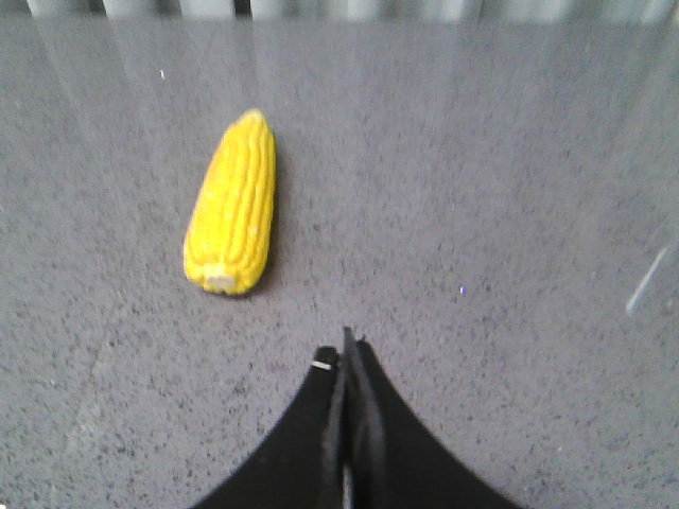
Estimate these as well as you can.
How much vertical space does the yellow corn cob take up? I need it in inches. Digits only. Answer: 1.8
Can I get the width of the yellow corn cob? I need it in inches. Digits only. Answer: 1.9
